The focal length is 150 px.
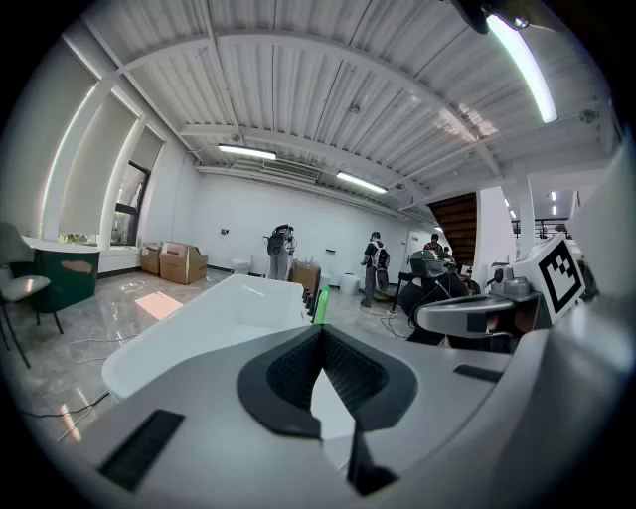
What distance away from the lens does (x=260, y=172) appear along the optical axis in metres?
3.114

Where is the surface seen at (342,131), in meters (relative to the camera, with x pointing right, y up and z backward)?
(0.367, 1.890, -1.940)

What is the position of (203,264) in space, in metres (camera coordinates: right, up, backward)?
(-2.220, -0.223, -2.472)

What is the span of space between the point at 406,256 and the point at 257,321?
4660 millimetres

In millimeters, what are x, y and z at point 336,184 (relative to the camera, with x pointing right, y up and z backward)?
(464, 1810, -3714)

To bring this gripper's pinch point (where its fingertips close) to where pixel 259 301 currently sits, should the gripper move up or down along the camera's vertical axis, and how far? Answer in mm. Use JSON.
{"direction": "down", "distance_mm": 414}

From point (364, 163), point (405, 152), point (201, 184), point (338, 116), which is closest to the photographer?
point (338, 116)

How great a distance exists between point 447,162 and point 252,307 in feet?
11.504

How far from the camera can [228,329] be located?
1.049m

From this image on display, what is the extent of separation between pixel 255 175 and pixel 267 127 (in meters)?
1.285

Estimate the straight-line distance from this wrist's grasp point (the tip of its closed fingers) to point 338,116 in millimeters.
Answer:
2488

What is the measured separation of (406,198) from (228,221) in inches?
178.69

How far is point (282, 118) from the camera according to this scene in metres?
1.802

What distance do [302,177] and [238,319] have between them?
3077 mm

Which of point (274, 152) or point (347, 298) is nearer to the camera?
point (274, 152)

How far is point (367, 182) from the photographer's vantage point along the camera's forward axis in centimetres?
265.3

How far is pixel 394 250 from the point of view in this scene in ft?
14.593

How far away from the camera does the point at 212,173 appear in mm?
3223

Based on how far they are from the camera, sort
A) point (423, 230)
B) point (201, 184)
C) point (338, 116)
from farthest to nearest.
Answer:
point (423, 230)
point (201, 184)
point (338, 116)

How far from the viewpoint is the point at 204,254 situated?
2530 mm

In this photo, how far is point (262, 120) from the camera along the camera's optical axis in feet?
6.016

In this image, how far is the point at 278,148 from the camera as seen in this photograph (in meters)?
2.588

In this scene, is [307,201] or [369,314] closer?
[369,314]

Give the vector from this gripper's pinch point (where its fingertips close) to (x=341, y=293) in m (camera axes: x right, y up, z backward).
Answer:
(0.552, -0.947, -3.504)

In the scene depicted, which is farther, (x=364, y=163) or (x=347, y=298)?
(x=347, y=298)

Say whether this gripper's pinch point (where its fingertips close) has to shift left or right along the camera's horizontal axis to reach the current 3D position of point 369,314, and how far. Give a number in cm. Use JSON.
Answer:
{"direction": "right", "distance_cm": 90.1}

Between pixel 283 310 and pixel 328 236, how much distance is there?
2.839 m
